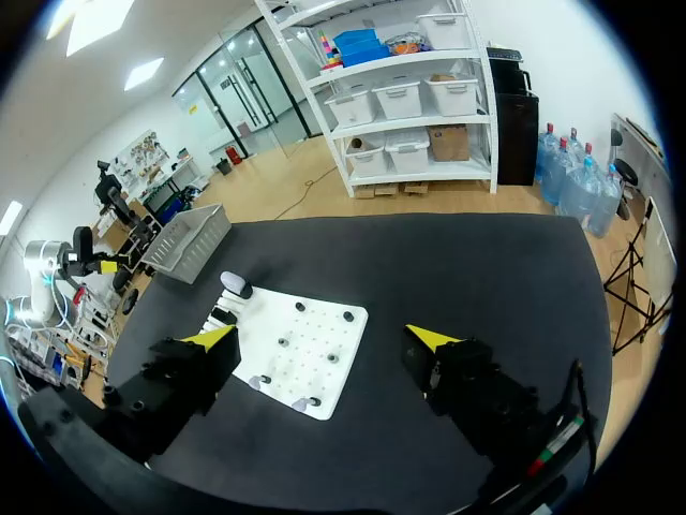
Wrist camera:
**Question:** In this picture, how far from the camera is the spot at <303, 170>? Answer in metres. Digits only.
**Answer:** 2.577

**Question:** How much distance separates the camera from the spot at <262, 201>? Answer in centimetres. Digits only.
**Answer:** 244.1

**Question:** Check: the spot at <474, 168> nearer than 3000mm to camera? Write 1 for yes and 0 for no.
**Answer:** 1

